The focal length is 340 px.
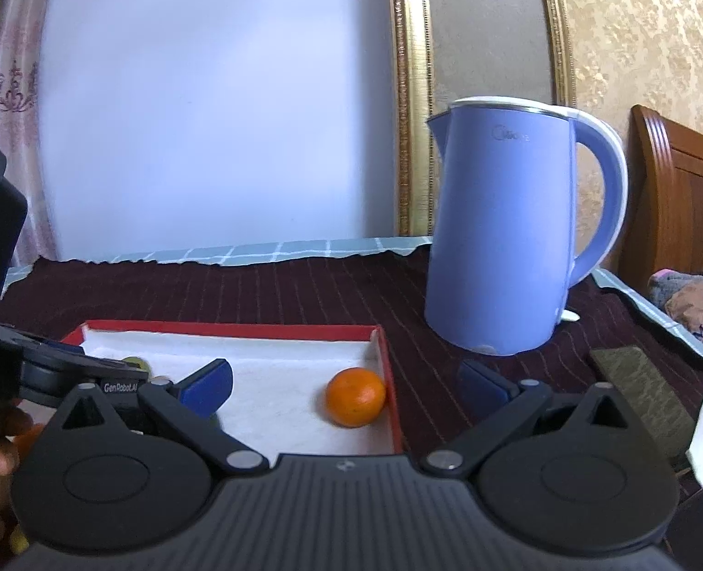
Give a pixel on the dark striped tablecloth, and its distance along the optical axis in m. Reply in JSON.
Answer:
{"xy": [310, 291], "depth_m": 0.425}

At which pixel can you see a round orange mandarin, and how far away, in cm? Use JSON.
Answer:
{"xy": [354, 396], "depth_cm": 21.2}

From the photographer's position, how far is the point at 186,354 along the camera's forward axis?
0.959ft

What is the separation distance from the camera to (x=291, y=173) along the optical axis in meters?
0.784

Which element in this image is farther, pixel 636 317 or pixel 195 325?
pixel 636 317

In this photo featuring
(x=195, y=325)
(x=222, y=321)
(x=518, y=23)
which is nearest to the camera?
(x=195, y=325)

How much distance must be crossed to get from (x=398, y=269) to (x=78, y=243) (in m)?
1.094

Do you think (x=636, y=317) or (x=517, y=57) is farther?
(x=517, y=57)

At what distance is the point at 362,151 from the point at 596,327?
2.038 ft

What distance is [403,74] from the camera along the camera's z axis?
0.575m

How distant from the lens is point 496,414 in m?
0.071

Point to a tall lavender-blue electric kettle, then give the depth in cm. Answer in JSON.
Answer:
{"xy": [502, 230], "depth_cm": 26.3}

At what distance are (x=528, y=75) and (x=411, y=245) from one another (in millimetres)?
463

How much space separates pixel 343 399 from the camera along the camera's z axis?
21.3 cm

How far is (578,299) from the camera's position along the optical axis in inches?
14.30

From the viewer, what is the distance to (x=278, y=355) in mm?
292

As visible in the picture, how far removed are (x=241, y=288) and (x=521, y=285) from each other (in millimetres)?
336

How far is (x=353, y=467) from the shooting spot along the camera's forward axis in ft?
0.183

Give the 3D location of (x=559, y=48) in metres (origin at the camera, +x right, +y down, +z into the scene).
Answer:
(0.454, -0.509, 0.502)

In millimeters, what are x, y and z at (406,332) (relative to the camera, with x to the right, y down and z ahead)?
(55, 47, 338)
